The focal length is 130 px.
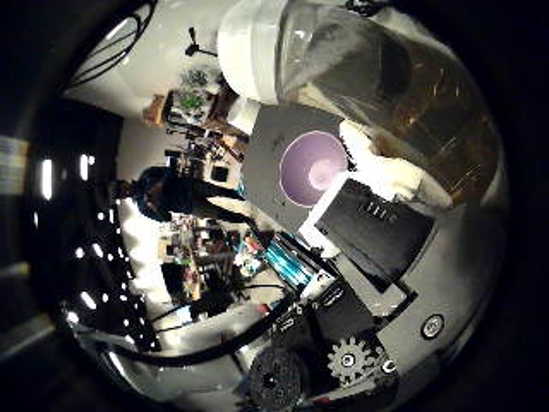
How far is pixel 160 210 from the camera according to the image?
3.377ft

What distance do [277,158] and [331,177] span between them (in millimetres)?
238

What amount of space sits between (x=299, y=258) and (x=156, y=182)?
4.539 ft

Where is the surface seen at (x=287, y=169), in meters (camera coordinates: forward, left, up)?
(0.356, -0.040, 0.092)

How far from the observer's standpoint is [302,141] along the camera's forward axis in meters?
0.322

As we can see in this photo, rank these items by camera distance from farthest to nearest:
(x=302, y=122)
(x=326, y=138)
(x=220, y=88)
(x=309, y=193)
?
(x=220, y=88), (x=302, y=122), (x=309, y=193), (x=326, y=138)

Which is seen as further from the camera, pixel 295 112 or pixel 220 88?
pixel 220 88

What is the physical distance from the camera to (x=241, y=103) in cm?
94.0

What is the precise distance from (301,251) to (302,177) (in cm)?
29.0

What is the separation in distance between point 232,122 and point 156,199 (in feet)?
3.156

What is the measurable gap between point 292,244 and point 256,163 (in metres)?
0.377

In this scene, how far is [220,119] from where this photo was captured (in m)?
1.045

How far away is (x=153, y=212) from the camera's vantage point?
3.316 feet

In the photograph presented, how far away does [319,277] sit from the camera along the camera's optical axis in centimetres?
41.6

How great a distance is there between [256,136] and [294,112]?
0.225 m

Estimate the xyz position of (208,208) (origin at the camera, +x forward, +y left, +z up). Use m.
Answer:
(1.370, 0.699, -0.061)

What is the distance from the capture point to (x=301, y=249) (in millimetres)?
502

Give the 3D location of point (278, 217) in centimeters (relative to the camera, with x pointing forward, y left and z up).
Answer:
(46.4, -2.1, -4.9)

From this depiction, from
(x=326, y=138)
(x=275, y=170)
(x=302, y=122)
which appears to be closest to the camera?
(x=326, y=138)

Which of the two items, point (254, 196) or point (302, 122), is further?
point (254, 196)

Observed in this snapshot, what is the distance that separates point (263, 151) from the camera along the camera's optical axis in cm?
54.5

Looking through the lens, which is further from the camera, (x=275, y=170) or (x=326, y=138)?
(x=275, y=170)

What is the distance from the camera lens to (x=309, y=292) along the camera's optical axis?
0.434 metres
